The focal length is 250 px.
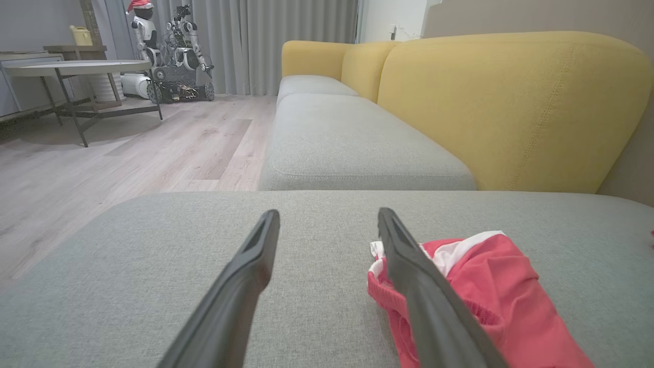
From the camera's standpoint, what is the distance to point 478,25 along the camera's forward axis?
1.11 meters

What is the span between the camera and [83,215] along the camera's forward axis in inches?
35.64

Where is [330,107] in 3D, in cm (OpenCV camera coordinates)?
(1.6, -38.6, 109.4)

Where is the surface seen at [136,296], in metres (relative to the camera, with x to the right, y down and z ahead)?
(-0.179, 0.095, 0.227)

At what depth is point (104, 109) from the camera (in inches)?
91.38

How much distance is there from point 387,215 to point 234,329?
0.210 feet

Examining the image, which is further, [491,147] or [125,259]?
[491,147]

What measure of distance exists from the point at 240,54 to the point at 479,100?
130.53 inches

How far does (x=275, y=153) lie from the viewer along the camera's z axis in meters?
0.66

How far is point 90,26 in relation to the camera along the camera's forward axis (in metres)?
2.27

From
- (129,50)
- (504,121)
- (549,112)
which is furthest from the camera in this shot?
(129,50)

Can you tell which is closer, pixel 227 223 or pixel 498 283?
pixel 498 283

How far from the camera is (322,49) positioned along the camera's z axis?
8.233ft

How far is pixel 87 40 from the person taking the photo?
6.843 ft

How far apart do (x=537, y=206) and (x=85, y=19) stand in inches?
145.45

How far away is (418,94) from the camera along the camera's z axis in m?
1.03

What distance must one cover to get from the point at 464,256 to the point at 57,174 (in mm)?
1739

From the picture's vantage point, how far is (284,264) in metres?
0.27

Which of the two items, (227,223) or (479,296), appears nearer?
(479,296)

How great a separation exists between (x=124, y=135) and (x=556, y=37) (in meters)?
2.25

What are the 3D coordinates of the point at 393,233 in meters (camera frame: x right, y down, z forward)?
(0.023, 0.013, 0.087)

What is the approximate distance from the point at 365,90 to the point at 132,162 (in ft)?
4.85

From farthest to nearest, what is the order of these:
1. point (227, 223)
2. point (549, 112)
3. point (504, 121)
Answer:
point (504, 121) > point (549, 112) > point (227, 223)
